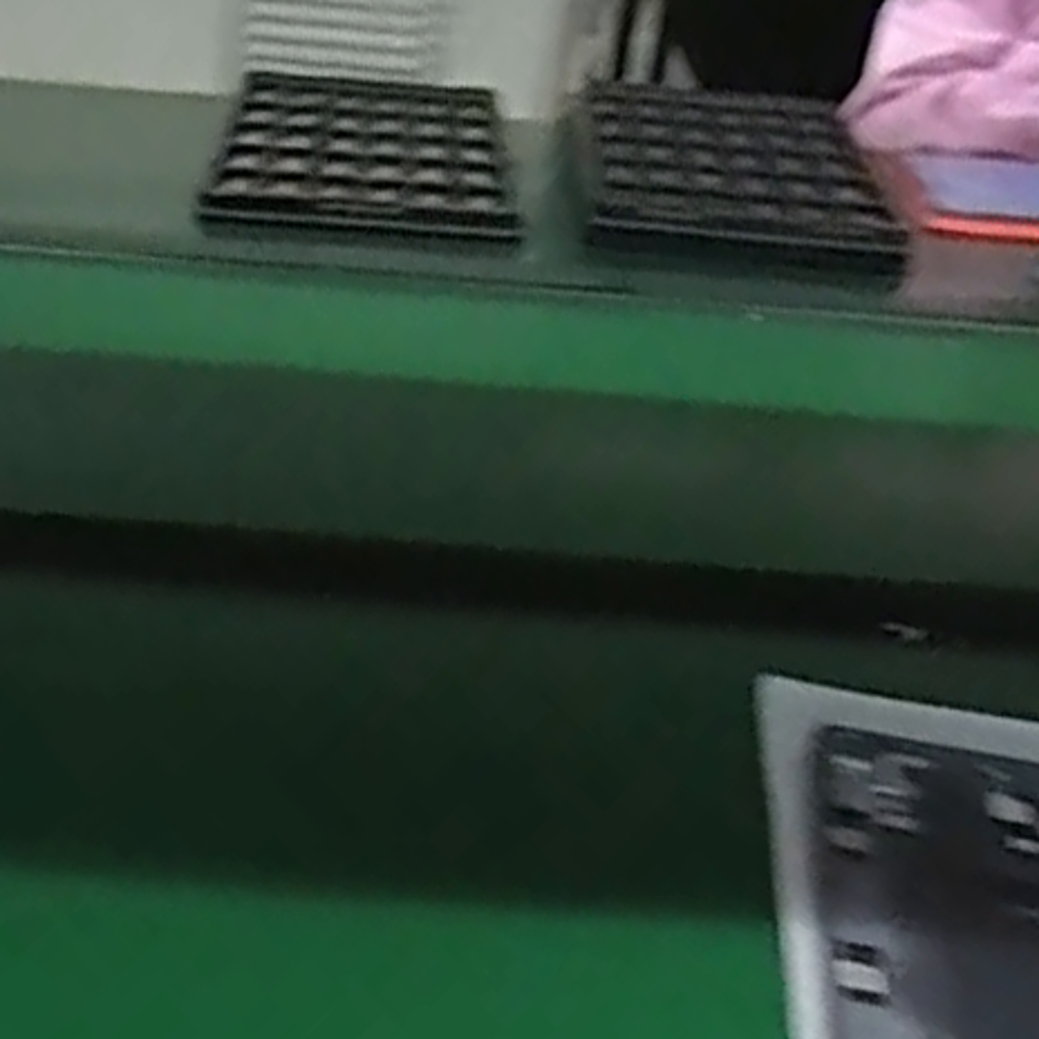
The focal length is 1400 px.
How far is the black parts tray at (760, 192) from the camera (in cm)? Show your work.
Endpoints: (576, 192), (910, 229)
Real size ≈ 26.5 cm
Apparent size = √((910 - 576)² + (229 - 192)²) = 336 px
Depth = focal length · real size / apparent size = 1400 · 26.5 / 336 = 110.4 cm
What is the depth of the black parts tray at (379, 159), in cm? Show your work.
Endpoints: (197, 195), (521, 218)
Real size ≈ 25.8 cm
Apparent size = √((521 - 197)² + (218 - 195)²) = 325 px
Depth = focal length · real size / apparent size = 1400 · 25.8 / 325 = 111.1 cm
